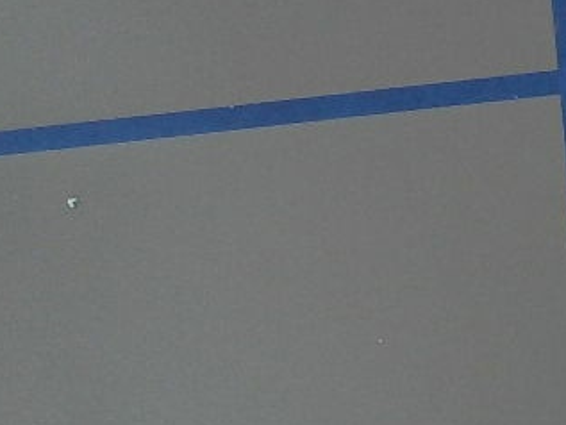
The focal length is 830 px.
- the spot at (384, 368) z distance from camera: 345mm.
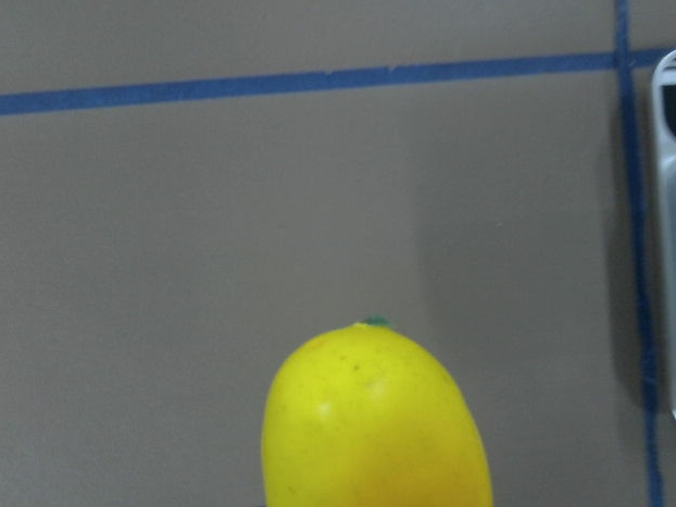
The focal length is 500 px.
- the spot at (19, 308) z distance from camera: 252mm.
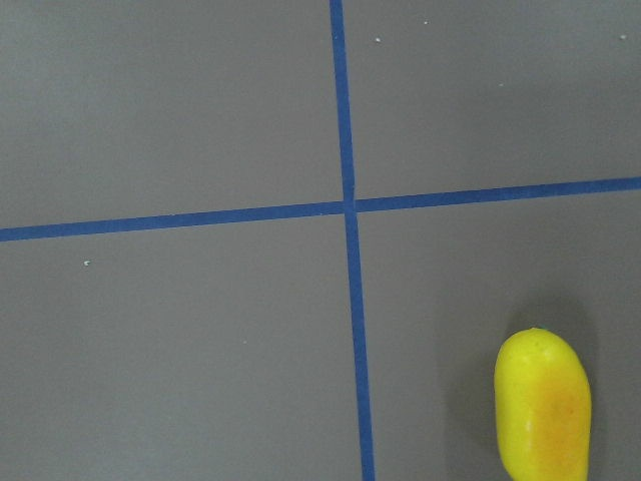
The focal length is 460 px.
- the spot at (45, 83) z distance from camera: 373mm.
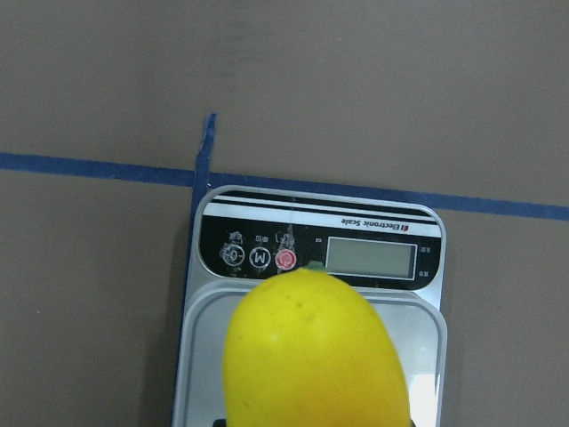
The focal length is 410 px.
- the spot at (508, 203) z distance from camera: 272mm.
